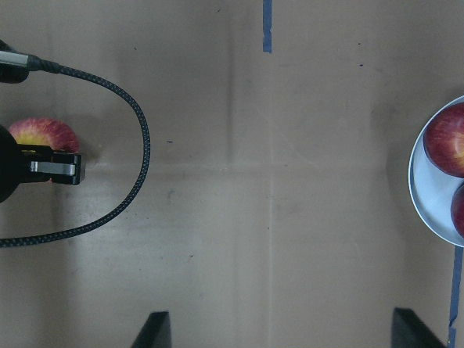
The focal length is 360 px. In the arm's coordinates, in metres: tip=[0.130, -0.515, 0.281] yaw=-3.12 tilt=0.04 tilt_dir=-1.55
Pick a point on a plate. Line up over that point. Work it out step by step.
Plate: pixel (432, 187)
Where the gripper would land: (264, 222)
Offset right in the image ≈ 0.198 m
Offset up in the image ≈ 0.039 m
Image right, in the arm's axes = (cos(yaw), sin(yaw)) = (cos(-3.12), sin(-3.12)) = (-1.000, -0.022)
Image up, in the arm's axes = (-sin(yaw), cos(yaw)) = (0.022, -1.000)
Move = offset right × image right + offset up × image up = 0.198 × (-1.000, -0.022) + 0.039 × (0.022, -1.000) = (-0.197, -0.043) m
Goal = tip + move = (0.130, -0.515) + (-0.197, -0.043) = (-0.067, -0.558) m
Distance to move = √((-0.197)² + (-0.043)²) = 0.202 m
Lined up before the move (within 0.02 m)? 0.202 ≥ 0.02, so no
